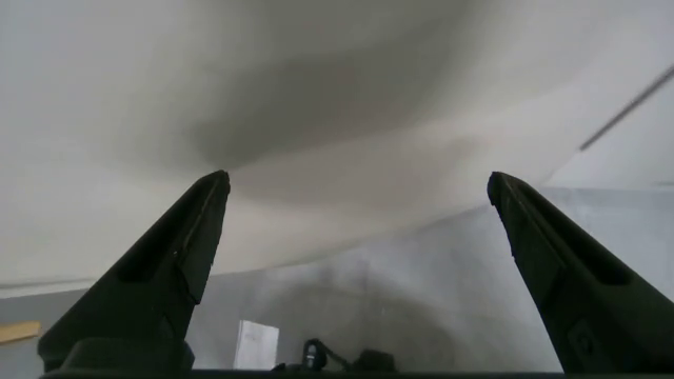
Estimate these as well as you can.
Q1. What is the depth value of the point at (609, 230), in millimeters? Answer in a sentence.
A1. The z-distance from the camera to the point at (609, 230) is 562 mm.

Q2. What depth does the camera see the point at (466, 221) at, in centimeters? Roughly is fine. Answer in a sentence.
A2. The point at (466, 221) sits 65 cm from the camera.

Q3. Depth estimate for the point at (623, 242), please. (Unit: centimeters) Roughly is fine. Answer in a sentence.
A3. The distance from the camera to the point at (623, 242) is 55 cm.

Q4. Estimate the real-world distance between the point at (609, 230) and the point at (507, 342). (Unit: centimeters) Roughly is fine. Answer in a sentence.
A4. Between the point at (609, 230) and the point at (507, 342), the distance is 25 cm.

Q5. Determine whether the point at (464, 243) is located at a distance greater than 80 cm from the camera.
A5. no

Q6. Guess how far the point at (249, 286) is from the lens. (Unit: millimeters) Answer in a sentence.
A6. Measured from the camera, the point at (249, 286) is 800 mm away.

